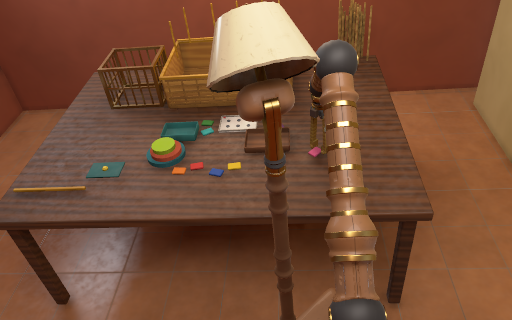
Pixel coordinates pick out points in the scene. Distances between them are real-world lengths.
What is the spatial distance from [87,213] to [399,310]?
155.3 centimetres

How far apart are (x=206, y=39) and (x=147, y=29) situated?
1.035 metres

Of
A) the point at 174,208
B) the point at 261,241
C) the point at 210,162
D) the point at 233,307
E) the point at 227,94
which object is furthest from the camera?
the point at 261,241

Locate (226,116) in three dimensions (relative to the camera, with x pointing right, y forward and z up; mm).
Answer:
(-160, 2304, 236)

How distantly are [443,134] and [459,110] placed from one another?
0.374 metres

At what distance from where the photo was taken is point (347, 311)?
1.043 meters

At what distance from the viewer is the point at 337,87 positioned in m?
1.157

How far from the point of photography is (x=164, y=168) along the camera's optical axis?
2.027 m

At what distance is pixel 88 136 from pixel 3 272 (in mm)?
1017

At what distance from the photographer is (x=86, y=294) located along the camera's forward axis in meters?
2.349

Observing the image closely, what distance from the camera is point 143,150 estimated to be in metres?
2.156

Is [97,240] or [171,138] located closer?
[171,138]

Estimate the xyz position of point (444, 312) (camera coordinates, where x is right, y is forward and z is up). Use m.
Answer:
(0.922, 2.075, -0.746)

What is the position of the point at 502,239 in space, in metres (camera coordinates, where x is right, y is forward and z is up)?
(1.381, 2.378, -0.445)

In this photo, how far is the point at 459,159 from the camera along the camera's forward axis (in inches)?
115.28

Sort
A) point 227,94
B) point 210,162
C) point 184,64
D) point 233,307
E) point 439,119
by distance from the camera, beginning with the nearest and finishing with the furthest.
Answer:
point 210,162 < point 233,307 < point 227,94 < point 184,64 < point 439,119

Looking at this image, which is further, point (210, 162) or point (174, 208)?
point (210, 162)

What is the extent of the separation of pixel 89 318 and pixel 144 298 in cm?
29.2

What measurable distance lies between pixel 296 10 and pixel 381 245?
1.900 m

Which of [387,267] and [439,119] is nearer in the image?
[387,267]

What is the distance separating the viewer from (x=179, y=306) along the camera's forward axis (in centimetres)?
223.7

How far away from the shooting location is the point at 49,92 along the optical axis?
12.734 feet

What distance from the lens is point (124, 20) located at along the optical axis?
3.410 m
